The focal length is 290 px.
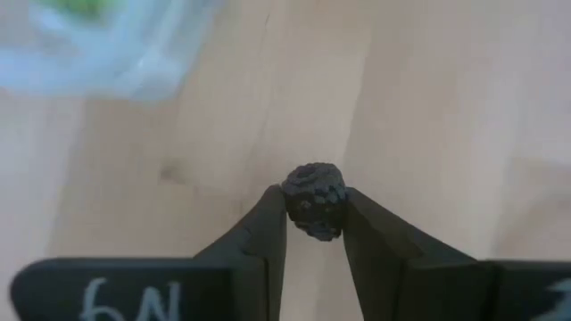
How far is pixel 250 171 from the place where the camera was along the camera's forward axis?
15.3 centimetres

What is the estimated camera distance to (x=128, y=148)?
5.85 inches

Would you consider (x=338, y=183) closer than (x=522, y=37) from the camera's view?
Yes

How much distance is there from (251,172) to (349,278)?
0.252 feet

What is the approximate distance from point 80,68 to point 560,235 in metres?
0.280

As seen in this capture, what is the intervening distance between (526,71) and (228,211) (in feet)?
0.623

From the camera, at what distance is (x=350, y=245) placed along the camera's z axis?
0.299ft

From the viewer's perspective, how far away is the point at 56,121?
0.481ft

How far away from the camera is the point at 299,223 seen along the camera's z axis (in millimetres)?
101

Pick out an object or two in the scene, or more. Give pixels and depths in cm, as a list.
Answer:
- dark berry [314, 201]: 9.7 cm

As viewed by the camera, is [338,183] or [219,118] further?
[219,118]

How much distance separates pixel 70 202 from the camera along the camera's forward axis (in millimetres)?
144

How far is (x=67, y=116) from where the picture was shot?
0.147 metres

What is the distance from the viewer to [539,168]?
0.544 ft

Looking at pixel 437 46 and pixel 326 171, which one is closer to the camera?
pixel 326 171

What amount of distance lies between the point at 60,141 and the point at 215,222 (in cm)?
8.9

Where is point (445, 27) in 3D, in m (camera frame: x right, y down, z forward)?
(0.093, -0.076, 0.167)

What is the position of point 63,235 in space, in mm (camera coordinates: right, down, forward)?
(-111, 39, 143)
